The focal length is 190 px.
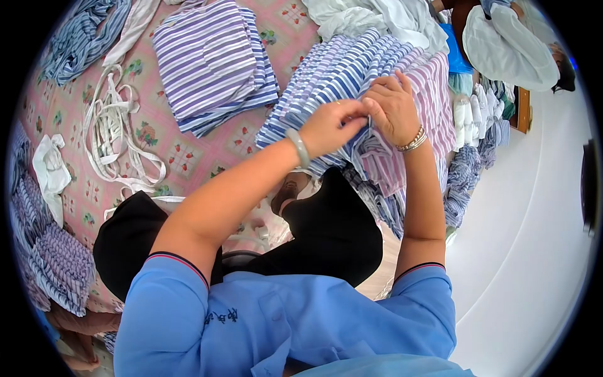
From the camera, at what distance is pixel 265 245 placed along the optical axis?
66.5 cm

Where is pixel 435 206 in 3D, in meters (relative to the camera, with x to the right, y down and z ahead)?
(0.223, 0.030, 0.271)

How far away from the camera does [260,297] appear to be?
0.686 feet

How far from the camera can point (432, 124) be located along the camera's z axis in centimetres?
34.5

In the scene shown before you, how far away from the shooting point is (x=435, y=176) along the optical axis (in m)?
0.276

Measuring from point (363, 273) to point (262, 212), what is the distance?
455 millimetres

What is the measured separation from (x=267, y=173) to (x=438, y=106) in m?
0.398

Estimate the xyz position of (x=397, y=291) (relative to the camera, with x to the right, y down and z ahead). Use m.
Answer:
(0.149, 0.163, 0.248)

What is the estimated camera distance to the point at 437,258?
0.271 m

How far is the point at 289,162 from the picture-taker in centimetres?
27.2

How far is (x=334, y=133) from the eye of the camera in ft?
0.873

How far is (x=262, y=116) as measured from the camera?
1.799ft

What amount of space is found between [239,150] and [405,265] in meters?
0.531

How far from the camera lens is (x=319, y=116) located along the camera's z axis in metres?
0.269

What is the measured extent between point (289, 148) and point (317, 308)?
214 mm

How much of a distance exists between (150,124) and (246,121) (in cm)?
30.6

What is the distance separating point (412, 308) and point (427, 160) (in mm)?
229

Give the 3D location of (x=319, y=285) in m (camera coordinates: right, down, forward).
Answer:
(0.022, 0.133, 0.241)
